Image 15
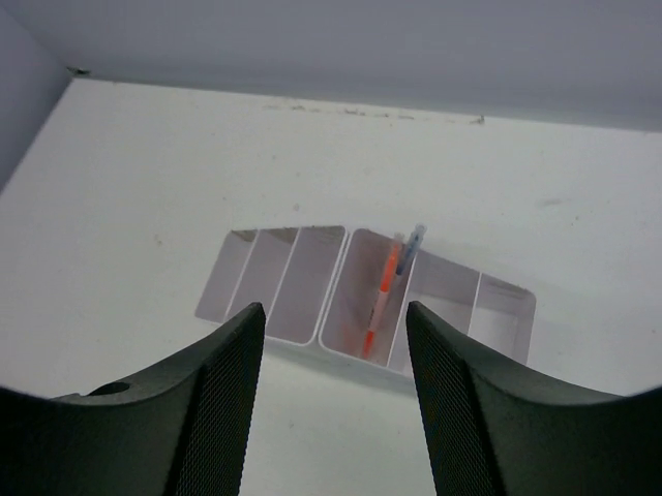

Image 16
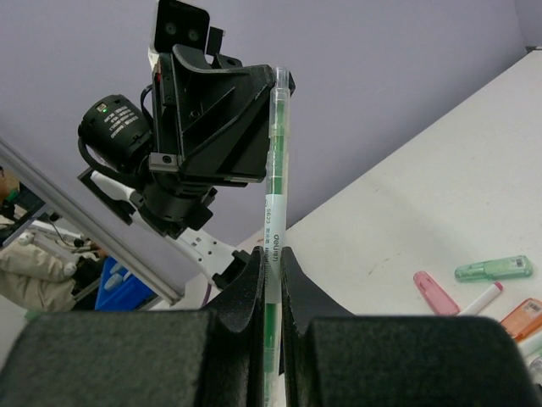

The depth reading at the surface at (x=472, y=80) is 787 millimeters.
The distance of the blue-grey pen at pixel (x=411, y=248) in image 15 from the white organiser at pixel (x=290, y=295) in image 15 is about 99 millimeters.
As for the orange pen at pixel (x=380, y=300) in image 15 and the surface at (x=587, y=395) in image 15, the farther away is the orange pen at pixel (x=380, y=300) in image 15.
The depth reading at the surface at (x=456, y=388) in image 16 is 30 millimeters.
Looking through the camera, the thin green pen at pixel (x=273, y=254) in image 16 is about 135 millimeters away.
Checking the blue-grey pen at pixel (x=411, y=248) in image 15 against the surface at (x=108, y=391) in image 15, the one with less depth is the surface at (x=108, y=391) in image 15.
